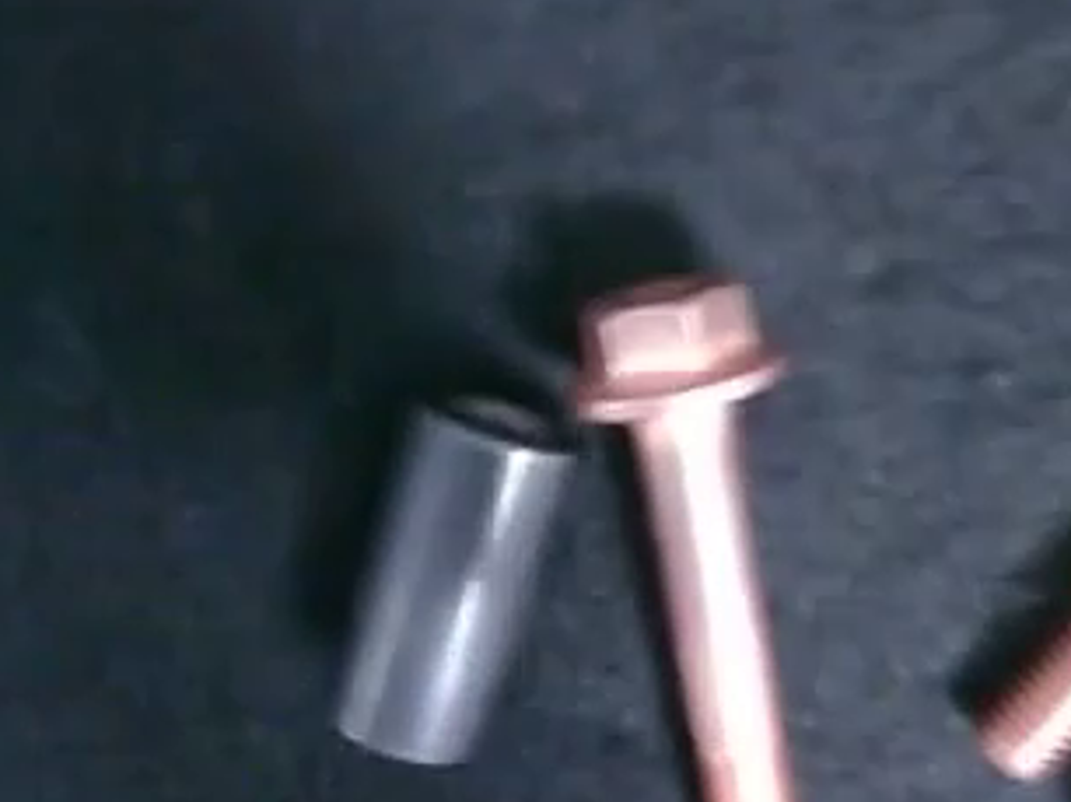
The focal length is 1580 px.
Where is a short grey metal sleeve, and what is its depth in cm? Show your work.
Position in the image: (488, 460)
Edge pixels: (399, 758), (503, 402)
Apparent span = sqrt((503 - 399)^2 + (758 - 402)^2) = 371 px
True span ≈ 4.1 cm
Depth = focal length * true span / apparent span = 1580 * 4.1 / 371 = 17.5 cm
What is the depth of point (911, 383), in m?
0.167
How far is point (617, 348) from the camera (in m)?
0.160
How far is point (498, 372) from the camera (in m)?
0.172
